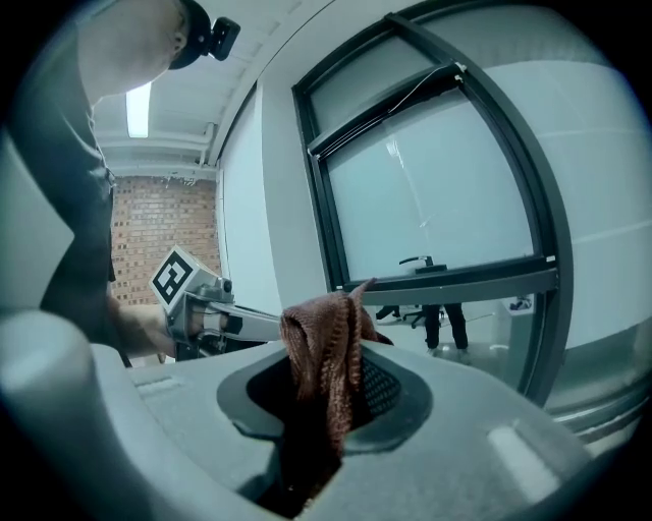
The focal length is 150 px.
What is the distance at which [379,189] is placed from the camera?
0.659 m

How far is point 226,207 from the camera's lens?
3.968 ft

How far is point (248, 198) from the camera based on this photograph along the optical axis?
30.66 inches

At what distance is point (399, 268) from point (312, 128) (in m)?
1.080

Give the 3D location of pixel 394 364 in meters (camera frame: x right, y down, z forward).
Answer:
(0.032, 0.049, 0.062)

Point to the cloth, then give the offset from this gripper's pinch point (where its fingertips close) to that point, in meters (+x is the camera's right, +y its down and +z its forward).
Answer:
(324, 351), offset (0.005, -0.003, -0.029)

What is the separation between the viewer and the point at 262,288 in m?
0.709

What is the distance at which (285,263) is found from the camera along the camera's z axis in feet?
2.135

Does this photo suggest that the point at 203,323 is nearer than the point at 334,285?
Yes

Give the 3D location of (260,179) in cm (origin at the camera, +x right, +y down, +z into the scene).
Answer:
(-32.1, -38.7, 65.2)

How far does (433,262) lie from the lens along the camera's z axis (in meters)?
0.537

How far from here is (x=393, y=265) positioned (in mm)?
648

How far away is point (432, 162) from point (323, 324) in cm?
73.1

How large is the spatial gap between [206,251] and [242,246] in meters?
1.127

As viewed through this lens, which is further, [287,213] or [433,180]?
[287,213]

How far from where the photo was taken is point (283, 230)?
2.200 feet

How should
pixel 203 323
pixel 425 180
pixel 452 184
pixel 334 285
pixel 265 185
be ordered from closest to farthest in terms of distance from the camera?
pixel 203 323
pixel 452 184
pixel 425 180
pixel 265 185
pixel 334 285

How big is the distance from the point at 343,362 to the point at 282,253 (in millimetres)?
613
